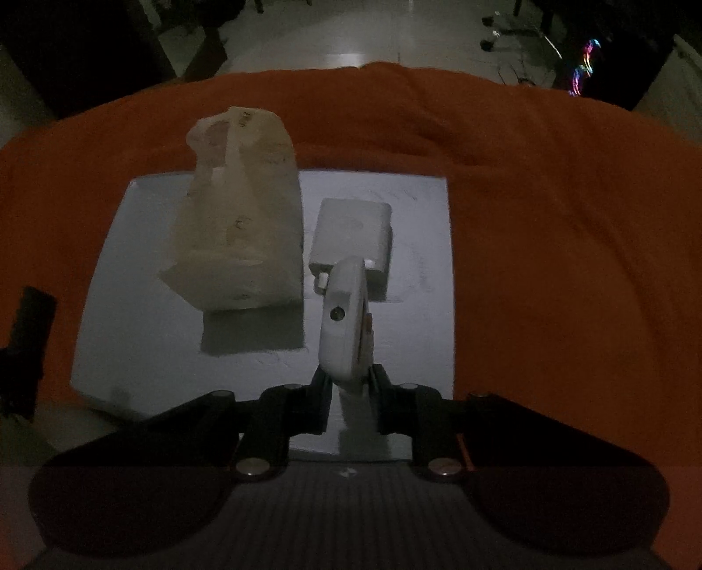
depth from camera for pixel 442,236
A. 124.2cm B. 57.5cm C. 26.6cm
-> C
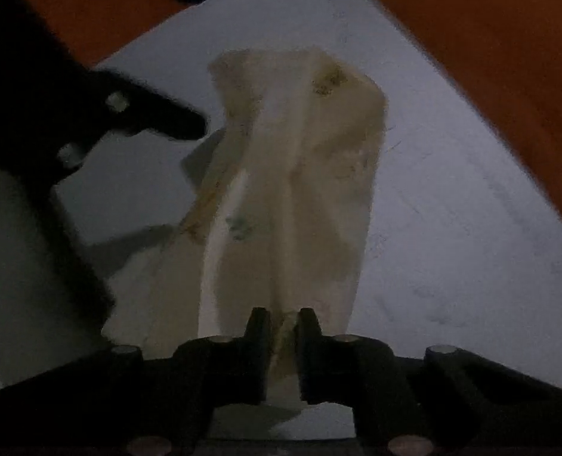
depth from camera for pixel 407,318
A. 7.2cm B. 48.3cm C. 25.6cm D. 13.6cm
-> C
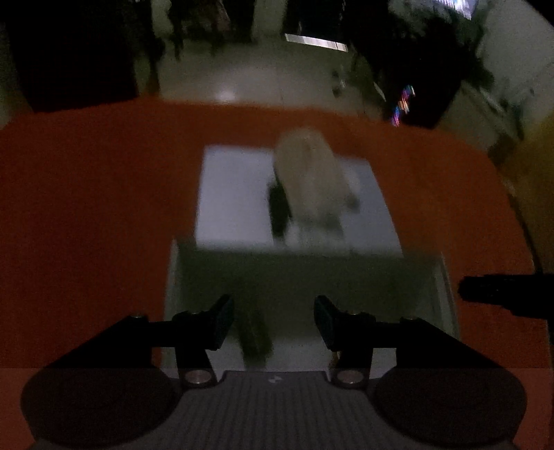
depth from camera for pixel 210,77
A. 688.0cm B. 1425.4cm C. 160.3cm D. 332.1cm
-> C
